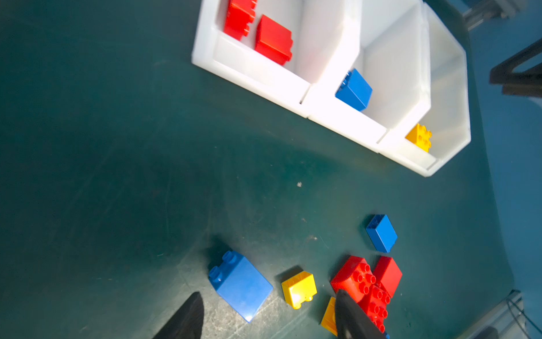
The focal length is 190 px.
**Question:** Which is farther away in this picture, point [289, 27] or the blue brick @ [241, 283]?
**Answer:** point [289, 27]

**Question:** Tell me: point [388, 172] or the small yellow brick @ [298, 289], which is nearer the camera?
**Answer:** small yellow brick @ [298, 289]

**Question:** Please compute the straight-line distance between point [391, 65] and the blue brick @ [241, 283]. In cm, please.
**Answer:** 30.8

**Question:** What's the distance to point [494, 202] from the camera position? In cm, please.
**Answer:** 48.0

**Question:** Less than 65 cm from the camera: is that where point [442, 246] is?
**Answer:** Yep

